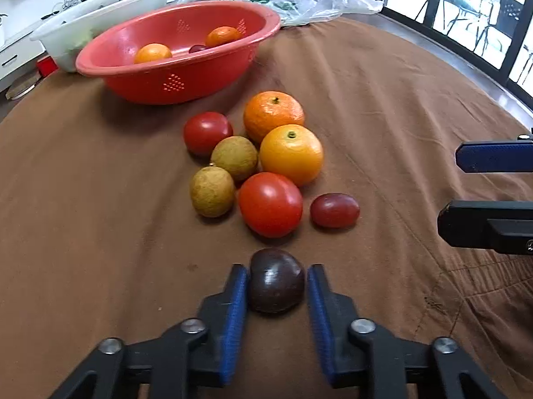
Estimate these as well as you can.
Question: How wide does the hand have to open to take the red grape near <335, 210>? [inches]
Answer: That'd be about 1.1 inches.

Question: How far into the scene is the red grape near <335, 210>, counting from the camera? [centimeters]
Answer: Estimated at 14.3 centimeters.

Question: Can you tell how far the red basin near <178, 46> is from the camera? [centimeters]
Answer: The red basin near <178, 46> sits about 27.9 centimeters away.

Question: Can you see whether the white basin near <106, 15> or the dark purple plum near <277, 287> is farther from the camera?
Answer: the white basin

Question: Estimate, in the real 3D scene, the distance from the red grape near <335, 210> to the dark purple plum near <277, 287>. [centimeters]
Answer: Looks like 5.3 centimeters.

